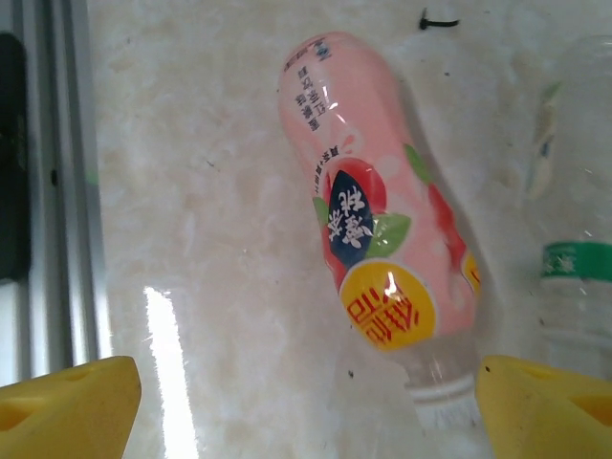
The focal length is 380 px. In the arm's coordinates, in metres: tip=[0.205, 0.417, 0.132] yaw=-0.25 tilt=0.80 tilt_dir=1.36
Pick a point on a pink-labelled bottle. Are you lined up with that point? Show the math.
Pink-labelled bottle: pixel (382, 238)
Spot straight below the gripper: (317, 373)
Offset right in the image ≈ 0.031 m
Offset up in the image ≈ 0.055 m
Image right, in the arm's axes = (cos(yaw), sin(yaw)) = (cos(-0.25), sin(-0.25)) = (0.969, -0.247)
Image up, in the arm's axes = (-sin(yaw), cos(yaw)) = (0.247, 0.969)
Move = offset right × image right + offset up × image up = 0.031 × (0.969, -0.247) + 0.055 × (0.247, 0.969) = (0.044, 0.046) m
Target = tip + move = (0.205, 0.417) + (0.044, 0.046) = (0.249, 0.463) m
Distance to move = √(0.044² + 0.046²) = 0.064 m
Lined up (within 0.02 m)? 0.064 ≥ 0.02, so no
